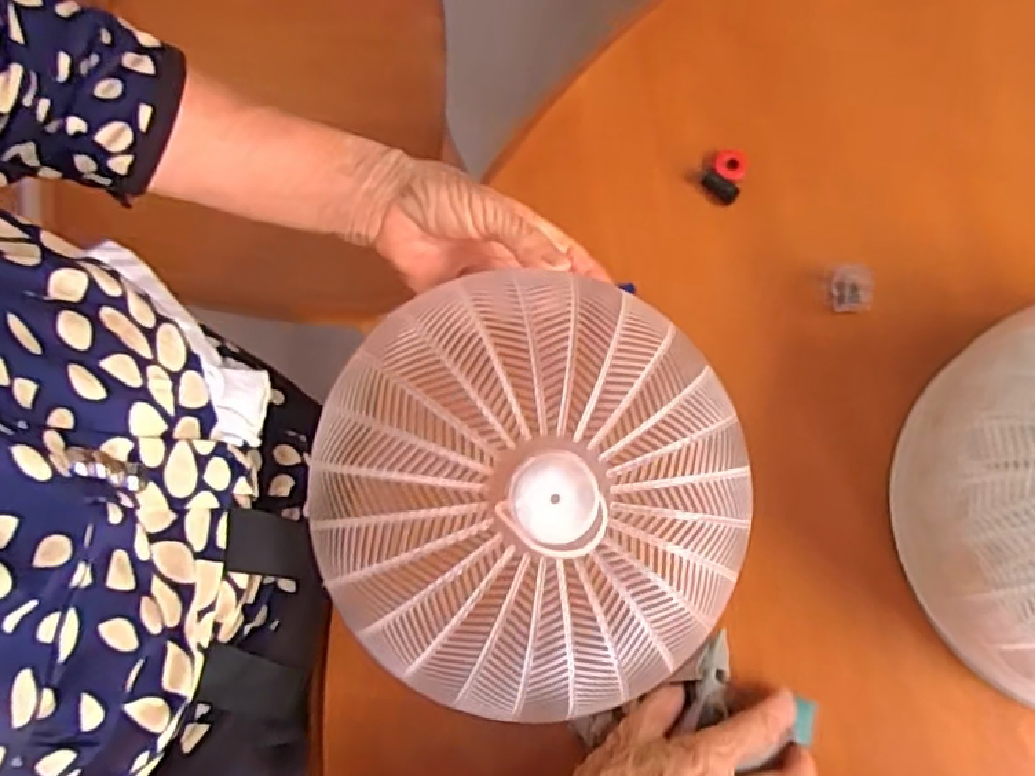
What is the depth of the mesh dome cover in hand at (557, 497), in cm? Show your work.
Opposite edges: (529, 270), (529, 723)
Physical size ≈ 21.9 cm
Size in pixels = 723 − 270 = 453 px
Focal length ≈ 820 px
Depth = focal length × physical size / size in pixels = 820 × 21.9 / 453 = 39.6 cm
